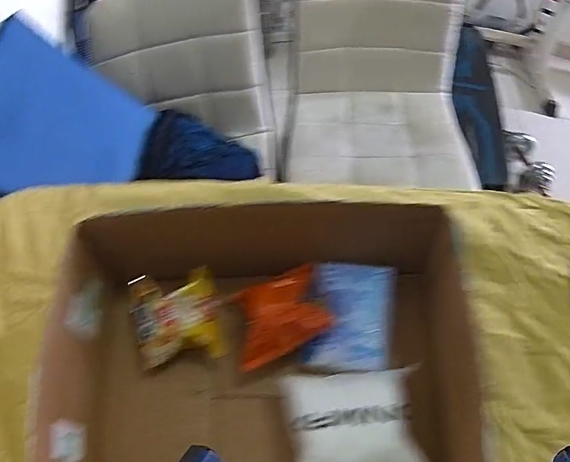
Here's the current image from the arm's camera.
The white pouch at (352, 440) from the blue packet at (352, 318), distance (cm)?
It's about 10.3 cm.
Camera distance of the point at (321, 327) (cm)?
Close to 35.0 cm.
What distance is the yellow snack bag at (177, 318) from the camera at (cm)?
It's about 36.2 cm away.
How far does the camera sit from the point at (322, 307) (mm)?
Roughly 367 mm from the viewpoint.
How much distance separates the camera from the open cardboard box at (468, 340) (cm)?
Close to 28.2 cm.
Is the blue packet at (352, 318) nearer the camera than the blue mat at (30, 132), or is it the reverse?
The blue packet sits closer.
